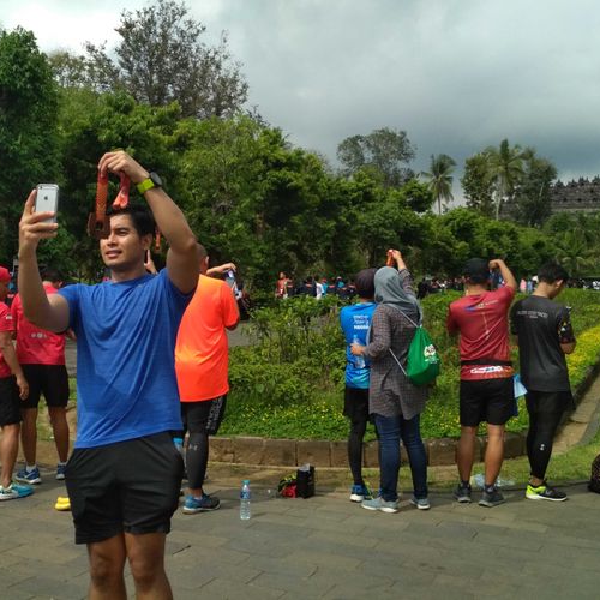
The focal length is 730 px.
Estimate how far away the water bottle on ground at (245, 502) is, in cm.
497.7
